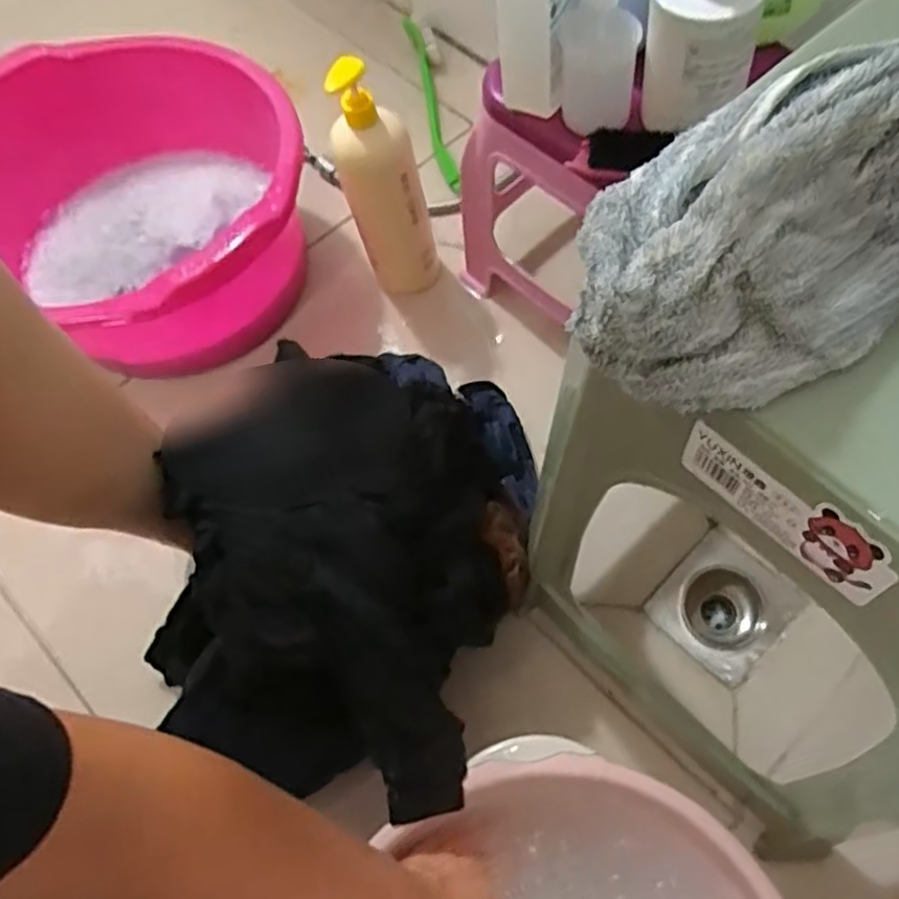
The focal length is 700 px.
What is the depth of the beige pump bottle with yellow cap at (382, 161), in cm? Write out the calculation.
Edges: (345, 55), (408, 296)
Actual size ≈ 26.7 cm
Apparent size = √((408 − 345)² + (296 − 55)²) = 249 px
Distance = focal length × actual size / apparent size = 700 × 26.7 / 249 = 75.1 cm
